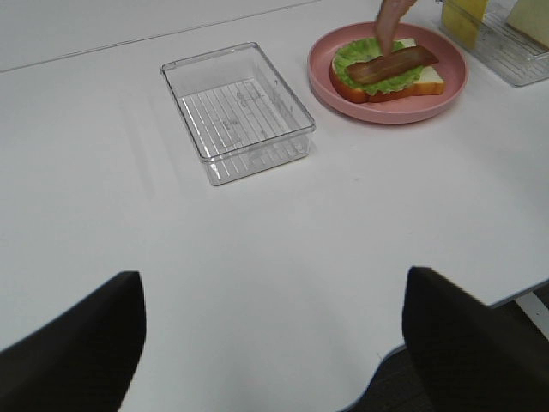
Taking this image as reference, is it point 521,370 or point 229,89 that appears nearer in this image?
point 521,370

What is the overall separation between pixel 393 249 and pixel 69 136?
409 millimetres

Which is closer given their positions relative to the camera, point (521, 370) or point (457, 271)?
point (521, 370)

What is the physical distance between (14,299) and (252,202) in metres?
0.240

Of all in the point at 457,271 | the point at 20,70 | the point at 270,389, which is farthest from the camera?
the point at 20,70

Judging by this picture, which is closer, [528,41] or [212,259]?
[212,259]

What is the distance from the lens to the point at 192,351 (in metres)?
0.353

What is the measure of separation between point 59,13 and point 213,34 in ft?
0.935

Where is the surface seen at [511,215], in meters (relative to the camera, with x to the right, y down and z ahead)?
(0.244, 0.029, 0.436)

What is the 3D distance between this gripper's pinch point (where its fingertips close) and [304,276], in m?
0.282

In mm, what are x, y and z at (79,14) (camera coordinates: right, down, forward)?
(-333, -298, 736)

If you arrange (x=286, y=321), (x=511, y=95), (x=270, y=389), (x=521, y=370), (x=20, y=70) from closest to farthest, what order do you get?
1. (x=521, y=370)
2. (x=270, y=389)
3. (x=286, y=321)
4. (x=511, y=95)
5. (x=20, y=70)

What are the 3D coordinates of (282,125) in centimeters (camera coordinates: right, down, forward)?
(1.2, -7.8, 53.6)

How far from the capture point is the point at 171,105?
0.570 m

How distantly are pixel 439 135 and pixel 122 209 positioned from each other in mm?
379

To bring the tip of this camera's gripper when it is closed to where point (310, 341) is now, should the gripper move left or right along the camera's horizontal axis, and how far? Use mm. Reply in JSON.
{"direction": "right", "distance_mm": 32}

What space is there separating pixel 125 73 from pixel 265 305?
0.418 metres

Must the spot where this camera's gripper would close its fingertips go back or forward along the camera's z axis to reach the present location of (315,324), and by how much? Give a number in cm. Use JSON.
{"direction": "forward", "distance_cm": 24.5}

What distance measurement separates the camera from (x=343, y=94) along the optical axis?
558 millimetres

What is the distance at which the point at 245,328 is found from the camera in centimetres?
36.5

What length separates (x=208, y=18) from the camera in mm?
718

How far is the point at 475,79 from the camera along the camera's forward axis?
58.8 centimetres

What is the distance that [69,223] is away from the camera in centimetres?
44.4

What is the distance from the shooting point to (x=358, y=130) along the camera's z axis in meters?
0.528

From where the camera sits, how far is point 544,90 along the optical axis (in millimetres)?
569

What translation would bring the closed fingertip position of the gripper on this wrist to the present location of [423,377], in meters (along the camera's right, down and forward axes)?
(0.038, 0.017, -0.012)

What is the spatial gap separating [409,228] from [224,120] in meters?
0.265
